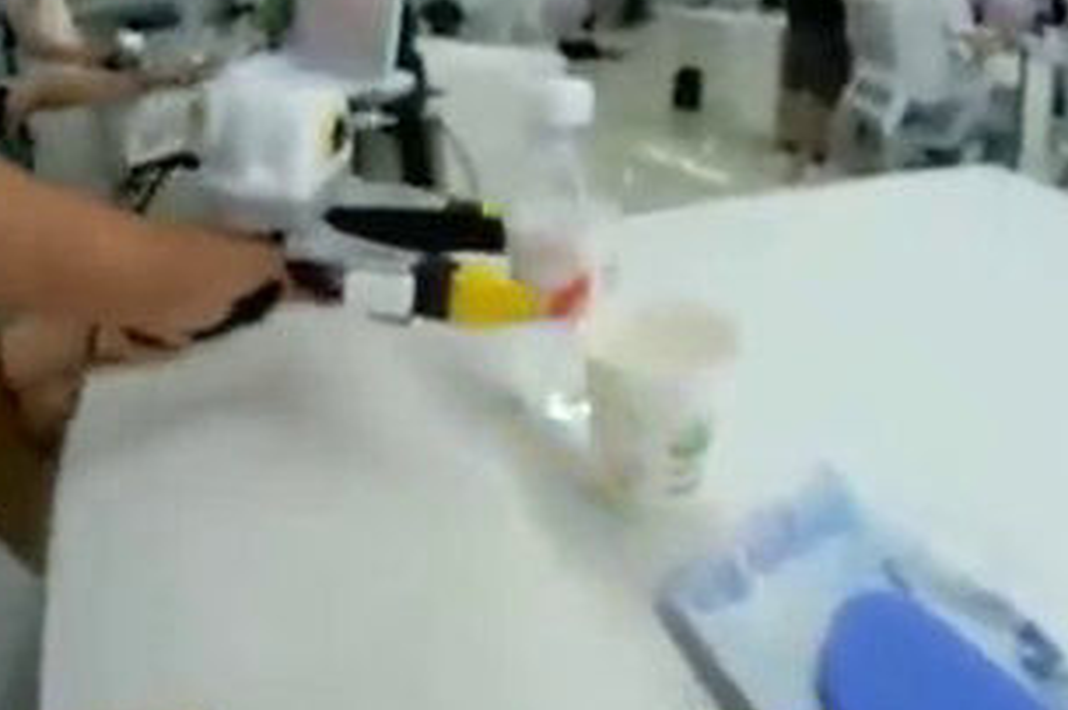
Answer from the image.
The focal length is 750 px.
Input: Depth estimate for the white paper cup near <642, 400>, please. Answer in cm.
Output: Roughly 29.1cm
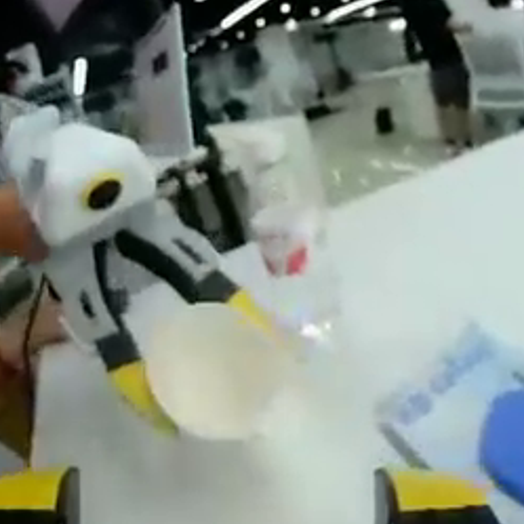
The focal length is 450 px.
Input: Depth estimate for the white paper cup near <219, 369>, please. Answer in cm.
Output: Roughly 22.9cm
